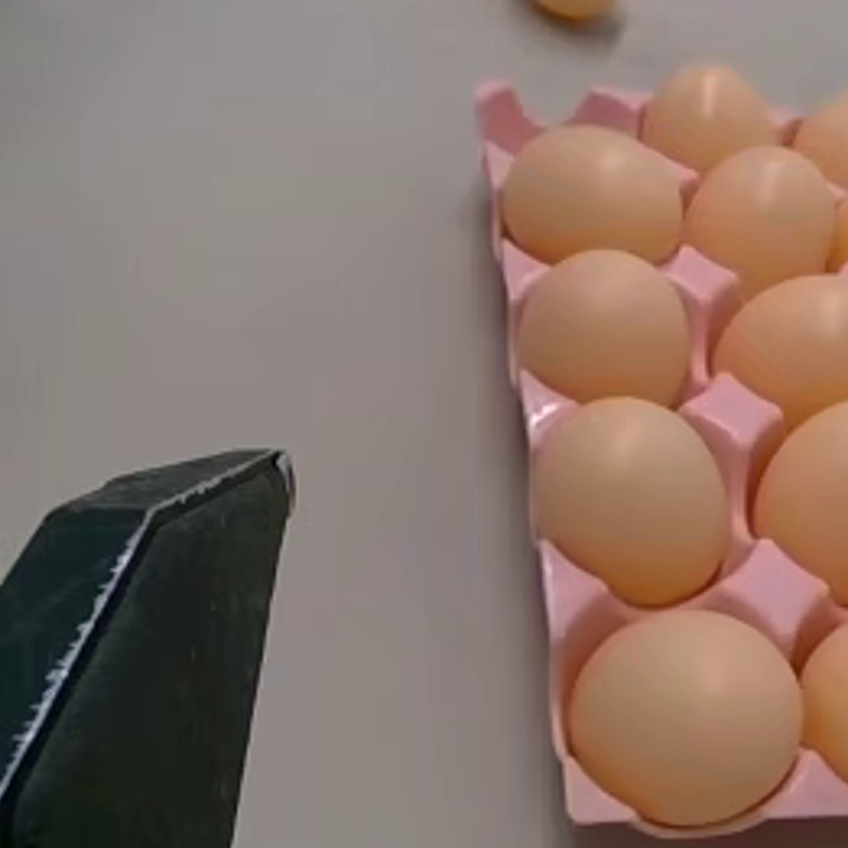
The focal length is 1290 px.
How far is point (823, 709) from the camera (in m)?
0.244
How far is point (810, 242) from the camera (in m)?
0.340
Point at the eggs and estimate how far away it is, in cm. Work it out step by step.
Location: (687, 713)
Opposite edges: (596, 647), (780, 785)
Size in pixels = sqrt((780 - 596)**2 + (785 - 647)**2) = 230 px
Actual size ~ 4.2 cm
Depth = focal length * actual size / size in pixels = 1290 * 4.2 / 230 = 23.6 cm
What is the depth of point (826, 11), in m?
0.525
